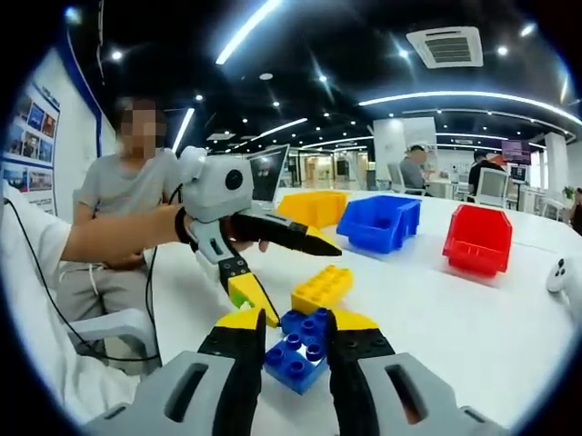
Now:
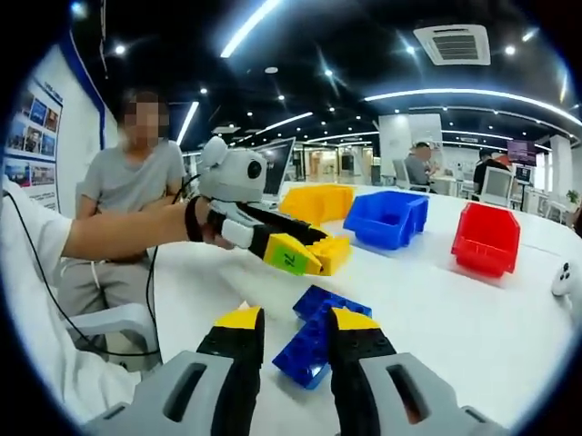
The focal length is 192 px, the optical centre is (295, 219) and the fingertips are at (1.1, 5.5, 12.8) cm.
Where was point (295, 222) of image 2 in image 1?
[291, 229]
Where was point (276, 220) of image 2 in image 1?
[271, 226]
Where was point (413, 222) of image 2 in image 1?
[405, 225]
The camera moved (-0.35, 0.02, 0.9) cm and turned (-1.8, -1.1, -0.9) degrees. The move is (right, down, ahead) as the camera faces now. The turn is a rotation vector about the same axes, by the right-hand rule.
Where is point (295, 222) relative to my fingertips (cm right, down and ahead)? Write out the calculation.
Match in image 1: (291, 229)
Lens distortion: small
With the camera's turn undone = (291, 229) rotated by (1.8, 1.1, 0.9) degrees = (295, 223)
Shift in y = 223 - 222 = 1 px, too small to triangulate
Estimated depth ≈ 22.8 cm
Right of the camera = (x - centre x) · depth / focal length = (295 - 295) · 22.8 / 192 = 0.0 cm
Down from the camera = (y - centre y) · depth / focal length = (222 - 219) · 22.8 / 192 = 0.4 cm
From the fingertips = (right, down, depth) - fingertips = (0.0, 0.4, 22.8) - (1.1, 5.5, 12.8) = (-1.1, -5.1, 10.0) cm
Between the fingers? no
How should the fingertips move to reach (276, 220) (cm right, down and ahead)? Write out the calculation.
Match in image 1: (271, 226)
Lens distortion: small
With the camera's turn undone = (271, 226) rotated by (1.8, 1.1, 0.9) degrees = (275, 220)
Shift in x = 275 - 276 = -1 px, too small to triangulate
Estimated depth ≈ 23.4 cm
Right of the camera = (x - centre x) · depth / focal length = (276 - 295) · 23.4 / 192 = -2.3 cm
Down from the camera = (y - centre y) · depth / focal length = (220 - 219) · 23.4 / 192 = 0.1 cm
From the fingertips = (right, down, depth) - fingertips = (-2.3, 0.1, 23.4) - (1.1, 5.5, 12.8) = (-3.4, -5.4, 10.6) cm
Between the fingers? no
